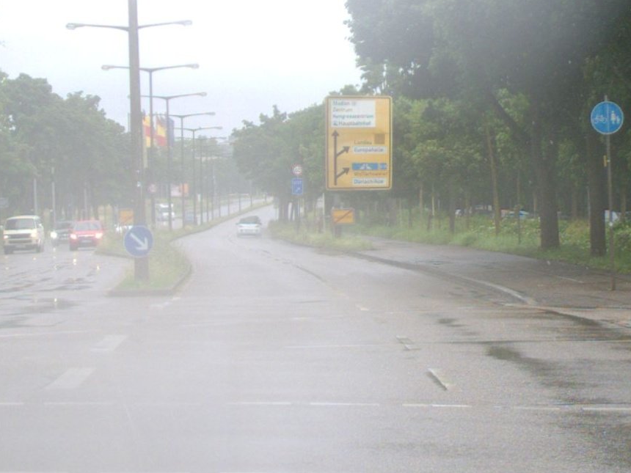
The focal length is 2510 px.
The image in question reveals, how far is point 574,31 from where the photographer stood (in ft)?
176

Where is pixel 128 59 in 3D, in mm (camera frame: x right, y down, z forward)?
(-3549, -3337, 47596)

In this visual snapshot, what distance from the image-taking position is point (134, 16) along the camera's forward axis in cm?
4731

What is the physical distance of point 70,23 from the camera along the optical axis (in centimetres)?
4718

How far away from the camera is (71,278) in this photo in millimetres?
46994

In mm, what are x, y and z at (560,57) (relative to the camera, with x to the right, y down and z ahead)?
(5389, -3904, 55150)

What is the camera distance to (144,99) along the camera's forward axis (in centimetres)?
4763

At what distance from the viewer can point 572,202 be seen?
245ft

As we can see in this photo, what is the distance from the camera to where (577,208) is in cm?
7492

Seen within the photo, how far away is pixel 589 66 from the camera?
6462cm

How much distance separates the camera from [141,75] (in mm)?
47303
